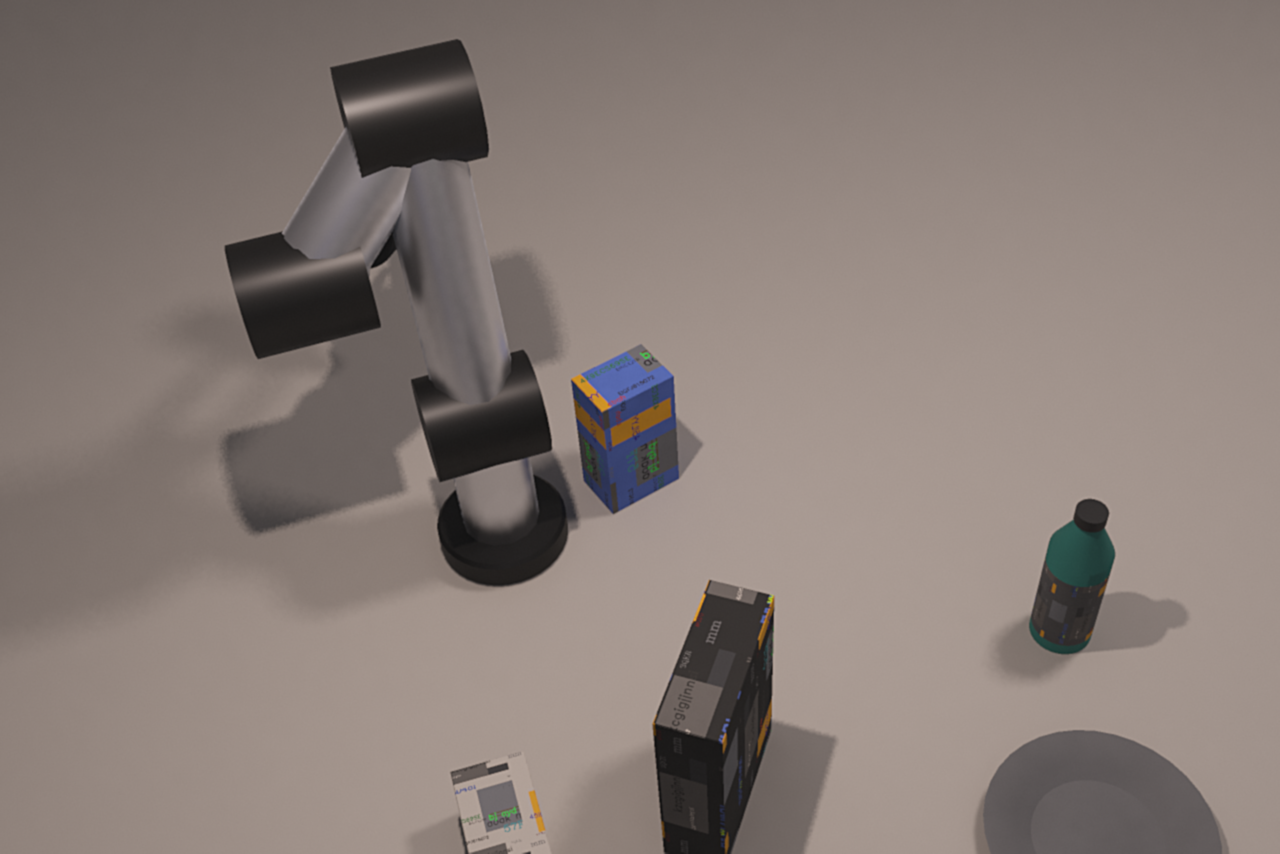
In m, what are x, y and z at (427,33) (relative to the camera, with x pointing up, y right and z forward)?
(0.645, -0.348, 2.297)

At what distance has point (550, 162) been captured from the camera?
2.028 meters

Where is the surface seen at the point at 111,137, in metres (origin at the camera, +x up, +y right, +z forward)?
(0.441, -0.806, 2.135)

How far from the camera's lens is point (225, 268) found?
189.9 centimetres

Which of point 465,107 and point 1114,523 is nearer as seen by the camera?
point 465,107

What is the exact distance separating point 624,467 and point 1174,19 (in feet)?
4.241

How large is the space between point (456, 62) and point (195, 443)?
675mm

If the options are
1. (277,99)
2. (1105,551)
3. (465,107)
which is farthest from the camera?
(277,99)

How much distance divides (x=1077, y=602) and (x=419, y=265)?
0.698 metres

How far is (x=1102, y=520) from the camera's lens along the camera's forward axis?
127.8cm

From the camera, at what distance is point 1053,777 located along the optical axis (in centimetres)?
129.8

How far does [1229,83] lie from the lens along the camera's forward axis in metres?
2.072

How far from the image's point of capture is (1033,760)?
130.3 cm

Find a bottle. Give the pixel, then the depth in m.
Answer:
(1073, 580), 1.316 m

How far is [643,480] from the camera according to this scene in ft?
5.090

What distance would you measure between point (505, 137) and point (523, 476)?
799 millimetres

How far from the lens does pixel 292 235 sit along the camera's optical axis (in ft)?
4.114
